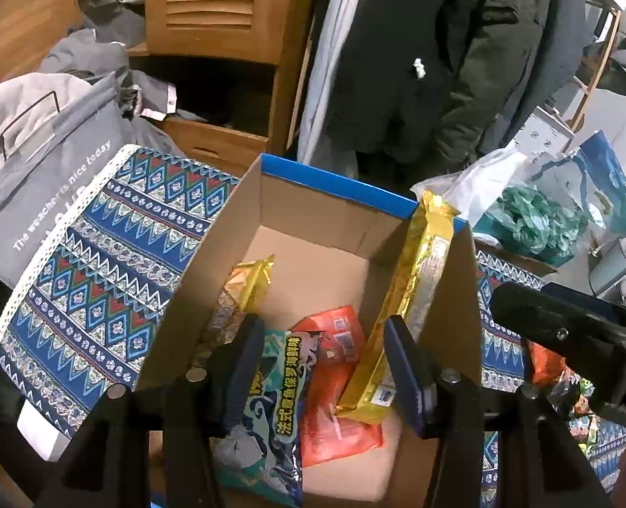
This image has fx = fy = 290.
- The long gold packet at (411, 300) closer than 400 millimeters to the lens? (Y/N)
- Y
- is the open cardboard box at (324, 208) behind the orange packet at (338, 388) depth-wise
(Y/N)
- Y
- nearer the camera? the teal snack bag at (273, 407) or the small yellow packet at (249, 281)
- the teal snack bag
- Estimate depth: point (374, 319). (in millimetres) Roughly is fine.
- Close to 311 millimeters.
